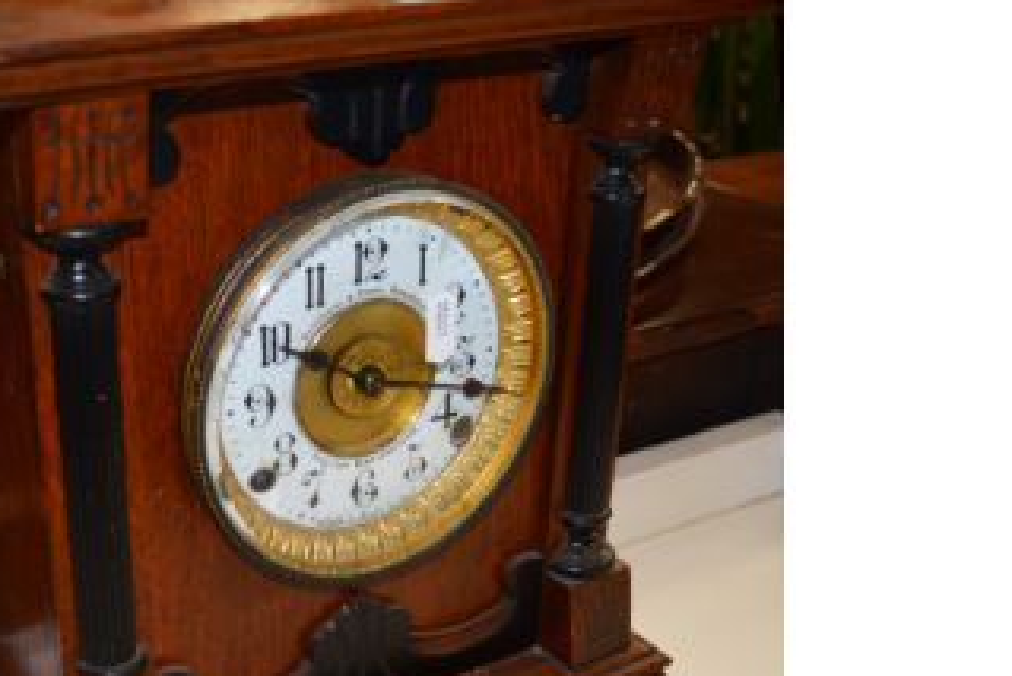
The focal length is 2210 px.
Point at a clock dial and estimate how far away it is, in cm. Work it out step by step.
Pixel: (366, 376)
Opposite edges: (261, 560), (474, 195)
Span in pixels = sqrt((474 - 261)^2 + (560 - 195)^2) = 423 px
Real span ≈ 14.6 cm
Depth = focal length * real span / span in pixels = 2210 * 14.6 / 423 = 76.3 cm
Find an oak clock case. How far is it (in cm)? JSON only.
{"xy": [163, 471], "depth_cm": 74.7}
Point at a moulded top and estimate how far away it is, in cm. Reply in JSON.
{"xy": [290, 4], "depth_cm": 68.5}
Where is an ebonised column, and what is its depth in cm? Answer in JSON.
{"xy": [93, 480], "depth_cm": 71.5}
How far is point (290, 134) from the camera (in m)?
0.719
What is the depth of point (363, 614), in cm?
81.6
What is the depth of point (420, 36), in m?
0.688
